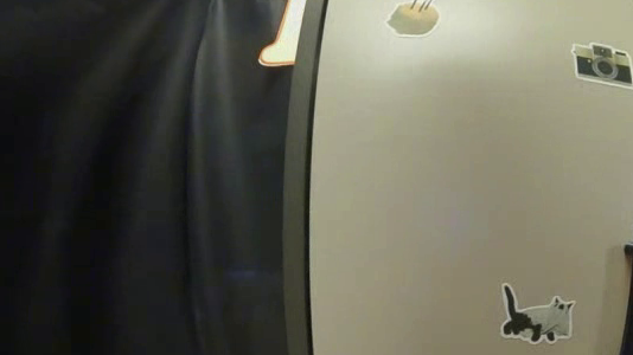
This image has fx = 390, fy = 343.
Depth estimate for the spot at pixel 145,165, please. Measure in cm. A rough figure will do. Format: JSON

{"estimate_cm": 68}

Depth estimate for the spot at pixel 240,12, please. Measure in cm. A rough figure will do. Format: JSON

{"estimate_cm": 82}

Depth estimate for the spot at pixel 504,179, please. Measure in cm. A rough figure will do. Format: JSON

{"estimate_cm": 21}

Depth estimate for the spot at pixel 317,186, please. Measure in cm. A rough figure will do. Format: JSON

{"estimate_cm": 24}

